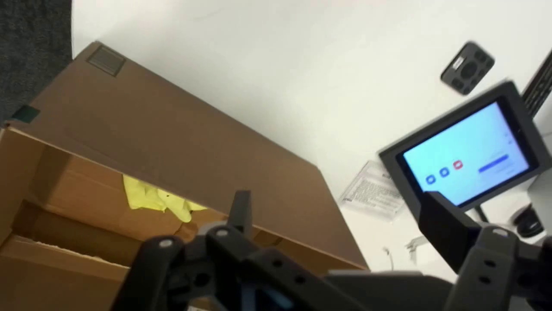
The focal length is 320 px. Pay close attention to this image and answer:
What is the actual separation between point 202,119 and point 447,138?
0.45 m

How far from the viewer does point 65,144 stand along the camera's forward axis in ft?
0.93

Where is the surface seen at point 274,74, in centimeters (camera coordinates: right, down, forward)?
(-0.7, -13.3, 50.9)

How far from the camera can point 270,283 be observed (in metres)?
0.08

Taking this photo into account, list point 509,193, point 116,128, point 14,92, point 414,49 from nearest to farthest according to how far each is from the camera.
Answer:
point 116,128
point 414,49
point 509,193
point 14,92

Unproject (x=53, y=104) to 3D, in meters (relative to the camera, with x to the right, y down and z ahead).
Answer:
(-0.216, -0.050, 0.305)

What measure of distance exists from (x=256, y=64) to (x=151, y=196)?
0.29 metres

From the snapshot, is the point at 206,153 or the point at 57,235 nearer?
the point at 206,153

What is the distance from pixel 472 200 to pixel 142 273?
0.70 m

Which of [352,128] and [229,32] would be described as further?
[352,128]

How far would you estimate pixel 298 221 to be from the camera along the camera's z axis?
17.32 inches

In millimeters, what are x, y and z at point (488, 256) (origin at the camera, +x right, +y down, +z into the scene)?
(63, 30, 95)

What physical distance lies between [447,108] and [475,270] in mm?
593

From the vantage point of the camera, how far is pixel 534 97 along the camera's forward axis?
1.914 ft

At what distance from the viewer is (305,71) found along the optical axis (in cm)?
51.4

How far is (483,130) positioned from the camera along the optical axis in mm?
591

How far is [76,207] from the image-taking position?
1.936 ft

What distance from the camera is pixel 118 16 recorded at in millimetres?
427

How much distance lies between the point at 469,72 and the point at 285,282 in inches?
23.39

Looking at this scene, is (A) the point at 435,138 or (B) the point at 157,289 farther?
(A) the point at 435,138

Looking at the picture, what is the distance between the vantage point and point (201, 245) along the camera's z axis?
114mm

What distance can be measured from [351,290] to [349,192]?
618mm

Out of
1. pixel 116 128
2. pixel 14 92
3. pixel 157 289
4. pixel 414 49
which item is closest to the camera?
pixel 157 289
